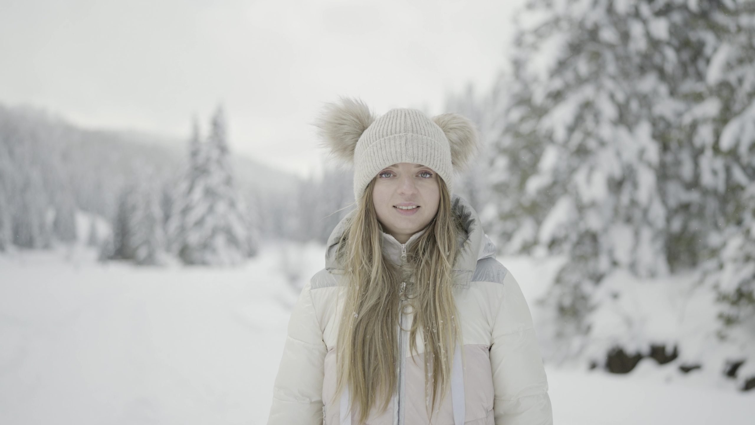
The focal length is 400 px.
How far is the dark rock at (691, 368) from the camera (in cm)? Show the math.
Edges: (678, 367), (701, 367)
Real size ≈ 36.6 cm
Size in the image = 701 - 678 = 23 px
Distance from the camera = focal length · real size / size in the image = 400 · 36.6 / 23 = 636.5 cm
